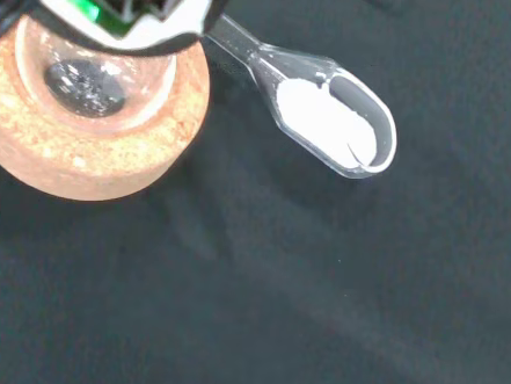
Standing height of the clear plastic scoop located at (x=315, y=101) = 0.02 m
